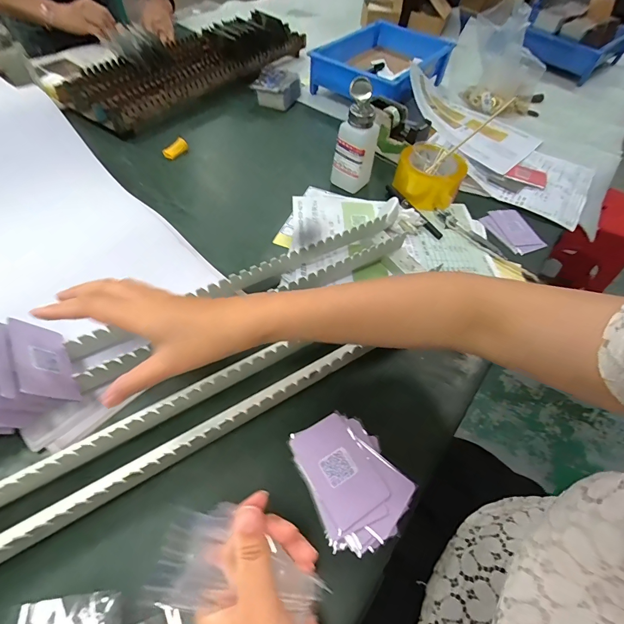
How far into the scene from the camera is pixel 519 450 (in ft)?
3.670

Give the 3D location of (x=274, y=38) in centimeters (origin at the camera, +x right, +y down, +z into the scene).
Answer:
(-8.3, -60.5, 78.0)

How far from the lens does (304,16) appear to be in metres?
1.162

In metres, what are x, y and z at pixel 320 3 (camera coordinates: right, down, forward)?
(0.026, -0.939, 1.073)

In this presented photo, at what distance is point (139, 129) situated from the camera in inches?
25.36

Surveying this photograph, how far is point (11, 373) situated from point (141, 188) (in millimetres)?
372

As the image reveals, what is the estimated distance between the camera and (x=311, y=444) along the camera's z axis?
0.328 m

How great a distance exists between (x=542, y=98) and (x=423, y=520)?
36.18 inches

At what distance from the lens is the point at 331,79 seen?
28.81 inches

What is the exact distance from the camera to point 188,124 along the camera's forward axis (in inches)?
27.54

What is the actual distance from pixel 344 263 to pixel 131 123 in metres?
0.487

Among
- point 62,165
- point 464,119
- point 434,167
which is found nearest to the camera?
point 62,165

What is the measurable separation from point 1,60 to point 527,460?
157.5 cm

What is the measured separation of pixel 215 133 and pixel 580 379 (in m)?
0.696

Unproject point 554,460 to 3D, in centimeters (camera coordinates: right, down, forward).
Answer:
(74.8, 45.8, 108.7)

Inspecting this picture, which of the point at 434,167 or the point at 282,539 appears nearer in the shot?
the point at 282,539

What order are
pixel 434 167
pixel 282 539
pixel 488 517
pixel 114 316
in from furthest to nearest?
pixel 434 167 > pixel 488 517 > pixel 114 316 > pixel 282 539

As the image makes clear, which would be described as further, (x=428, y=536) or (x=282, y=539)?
(x=428, y=536)

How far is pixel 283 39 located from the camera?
806 mm

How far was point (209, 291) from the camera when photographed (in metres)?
0.410

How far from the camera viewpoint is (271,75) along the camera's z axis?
73.3 centimetres

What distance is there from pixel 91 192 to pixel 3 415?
0.302 metres

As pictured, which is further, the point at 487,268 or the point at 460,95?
the point at 460,95
